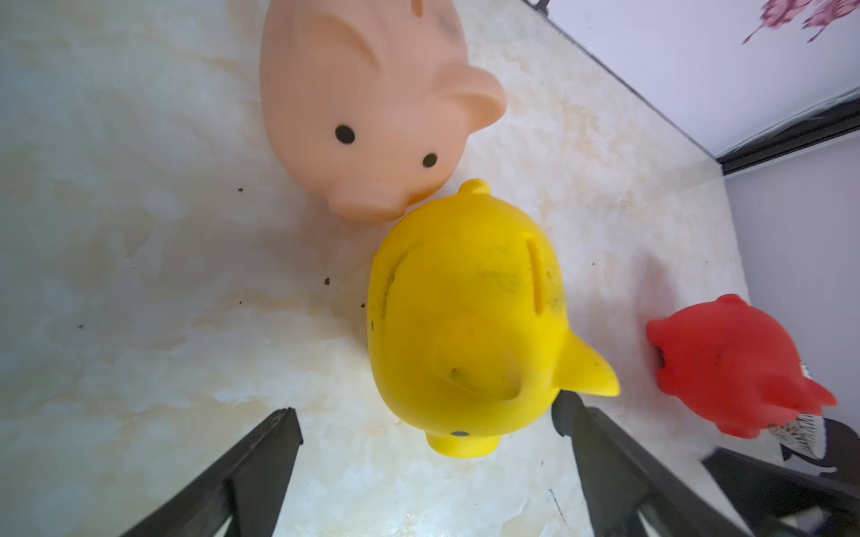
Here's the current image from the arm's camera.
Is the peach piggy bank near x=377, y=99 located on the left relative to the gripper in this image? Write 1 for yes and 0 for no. 1
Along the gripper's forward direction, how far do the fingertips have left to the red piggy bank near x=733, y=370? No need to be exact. ~135 millimetres
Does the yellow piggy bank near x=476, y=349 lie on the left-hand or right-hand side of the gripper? right
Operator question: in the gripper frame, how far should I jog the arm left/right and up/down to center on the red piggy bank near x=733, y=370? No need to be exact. right: 270 millimetres, down: 119 millimetres
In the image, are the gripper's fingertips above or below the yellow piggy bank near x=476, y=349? below
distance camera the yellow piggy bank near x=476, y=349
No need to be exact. ~104 millimetres
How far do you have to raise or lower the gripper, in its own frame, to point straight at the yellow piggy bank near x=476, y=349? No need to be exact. up: 14 millimetres
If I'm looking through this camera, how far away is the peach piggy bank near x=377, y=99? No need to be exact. ~112 millimetres
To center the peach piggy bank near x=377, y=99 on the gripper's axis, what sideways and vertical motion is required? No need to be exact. left: 20 millimetres, up: 87 millimetres
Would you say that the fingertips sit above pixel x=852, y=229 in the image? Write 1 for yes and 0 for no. 0
